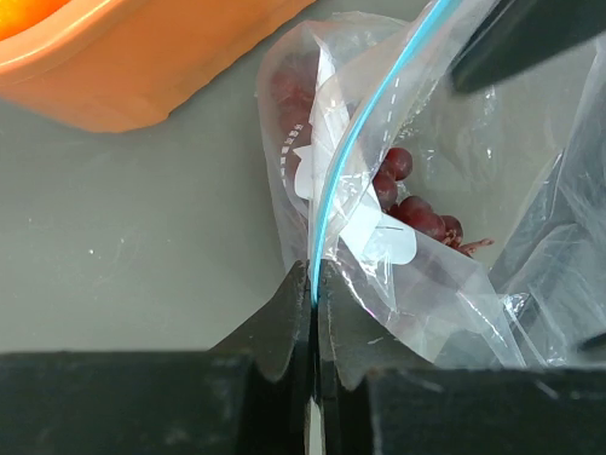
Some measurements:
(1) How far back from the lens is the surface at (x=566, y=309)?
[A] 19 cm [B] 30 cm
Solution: B
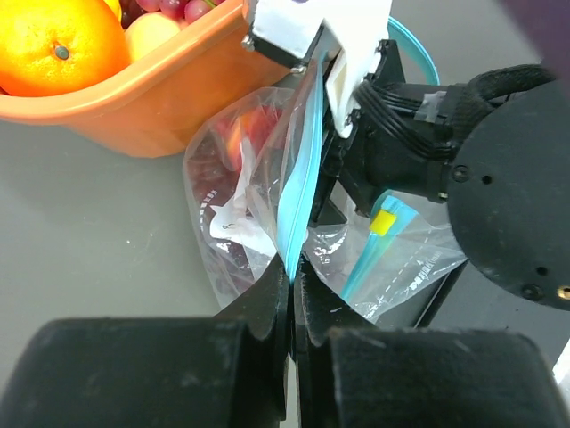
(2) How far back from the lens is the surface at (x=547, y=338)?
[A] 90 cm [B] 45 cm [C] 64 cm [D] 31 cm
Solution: D
